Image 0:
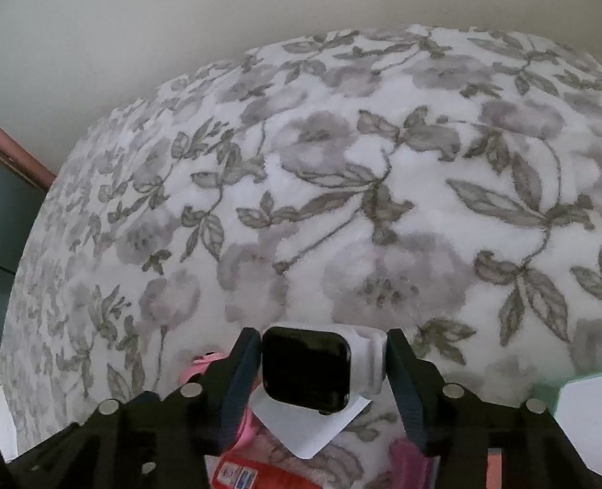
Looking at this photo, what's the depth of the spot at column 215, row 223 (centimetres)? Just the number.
20.5
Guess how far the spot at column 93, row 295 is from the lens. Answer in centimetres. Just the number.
23.7
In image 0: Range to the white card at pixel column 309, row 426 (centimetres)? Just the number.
10.2
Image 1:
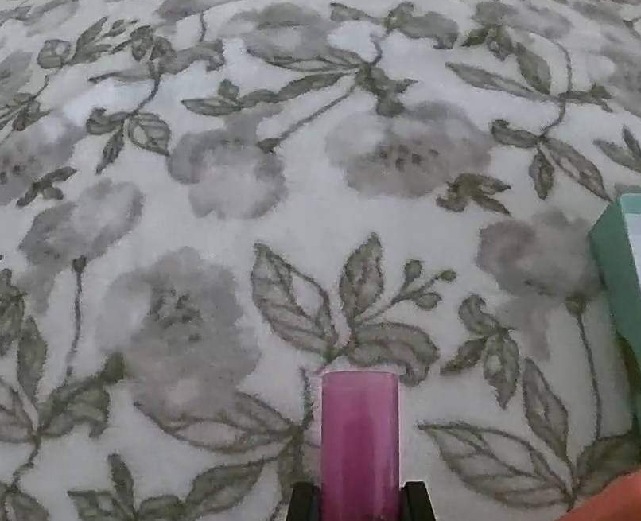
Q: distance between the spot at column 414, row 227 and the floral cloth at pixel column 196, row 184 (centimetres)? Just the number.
9.8
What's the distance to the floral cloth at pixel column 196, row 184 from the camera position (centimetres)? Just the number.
21.5
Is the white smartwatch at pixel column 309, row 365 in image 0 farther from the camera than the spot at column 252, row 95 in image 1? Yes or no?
no
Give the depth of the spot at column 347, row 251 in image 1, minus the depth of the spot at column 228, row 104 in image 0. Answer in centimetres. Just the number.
-8.2
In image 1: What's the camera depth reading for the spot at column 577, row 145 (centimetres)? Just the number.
22.1
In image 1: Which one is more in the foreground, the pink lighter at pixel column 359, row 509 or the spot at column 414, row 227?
pink lighter at pixel column 359, row 509
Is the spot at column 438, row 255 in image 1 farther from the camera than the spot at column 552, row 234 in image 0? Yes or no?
yes
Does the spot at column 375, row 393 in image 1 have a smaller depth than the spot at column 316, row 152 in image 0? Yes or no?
yes
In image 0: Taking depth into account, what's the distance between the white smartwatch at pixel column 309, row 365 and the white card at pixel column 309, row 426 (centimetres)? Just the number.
3.2
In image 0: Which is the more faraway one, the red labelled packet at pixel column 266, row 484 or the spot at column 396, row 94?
spot at column 396, row 94
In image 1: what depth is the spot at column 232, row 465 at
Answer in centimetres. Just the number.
15.7
